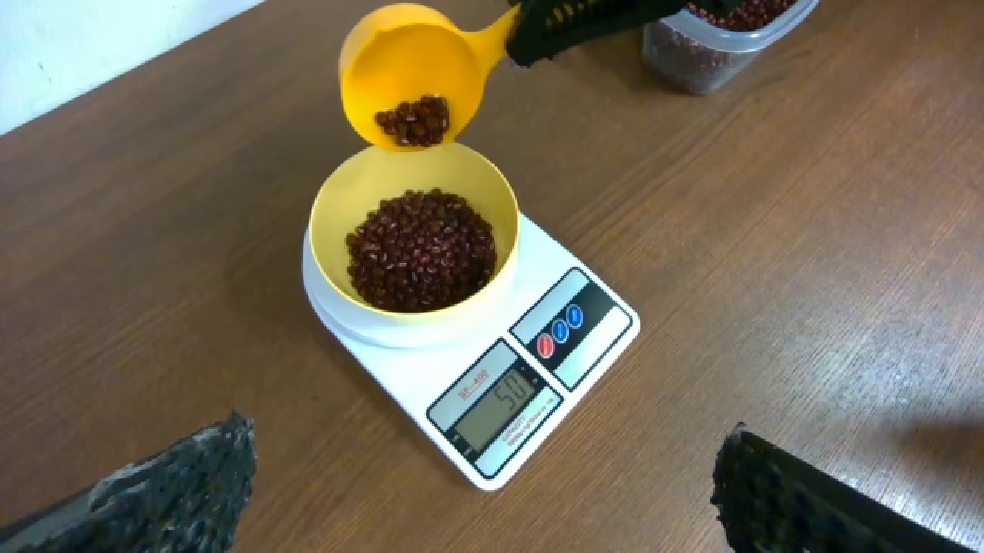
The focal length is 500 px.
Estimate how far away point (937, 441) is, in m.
0.32
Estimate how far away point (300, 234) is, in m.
0.38
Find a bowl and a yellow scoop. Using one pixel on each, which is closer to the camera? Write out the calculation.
Bowl: pixel (377, 174), depth ~ 31.9 cm
Yellow scoop: pixel (411, 56), depth ~ 22.2 cm
Depths: 22.2 < 31.9
Closer: yellow scoop
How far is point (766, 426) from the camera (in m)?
0.32
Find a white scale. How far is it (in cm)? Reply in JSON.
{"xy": [489, 389], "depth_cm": 30.9}
